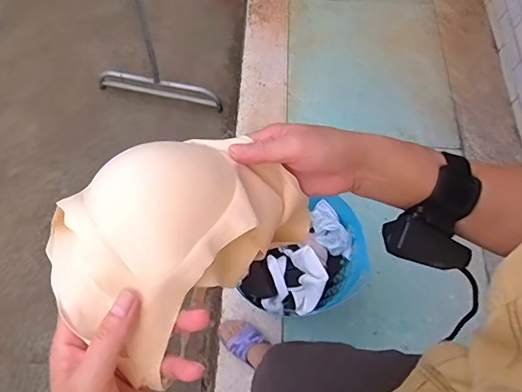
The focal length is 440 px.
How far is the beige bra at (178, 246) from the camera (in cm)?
35.9
